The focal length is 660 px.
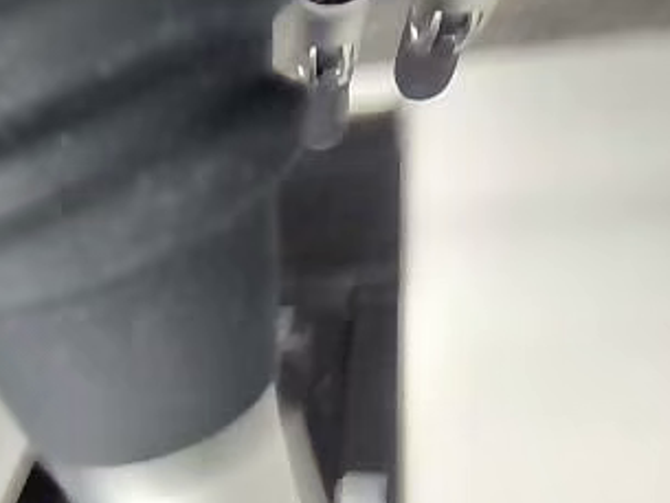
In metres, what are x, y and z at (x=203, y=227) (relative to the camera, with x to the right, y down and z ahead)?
(-0.012, -0.002, 0.061)

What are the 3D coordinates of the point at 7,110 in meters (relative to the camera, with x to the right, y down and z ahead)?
(-0.025, -0.011, 0.049)

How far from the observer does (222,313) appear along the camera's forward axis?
0.066 meters

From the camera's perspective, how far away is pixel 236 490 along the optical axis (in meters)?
0.074

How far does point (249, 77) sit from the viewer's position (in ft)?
0.202

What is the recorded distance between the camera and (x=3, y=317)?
58 millimetres

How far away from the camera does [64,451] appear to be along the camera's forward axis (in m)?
0.068

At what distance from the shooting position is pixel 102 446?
0.067 metres

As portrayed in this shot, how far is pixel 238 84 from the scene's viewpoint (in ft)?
0.198

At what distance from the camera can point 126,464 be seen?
0.068 metres

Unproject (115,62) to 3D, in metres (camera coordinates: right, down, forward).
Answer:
(-0.017, -0.015, 0.052)

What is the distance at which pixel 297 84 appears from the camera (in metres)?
0.068
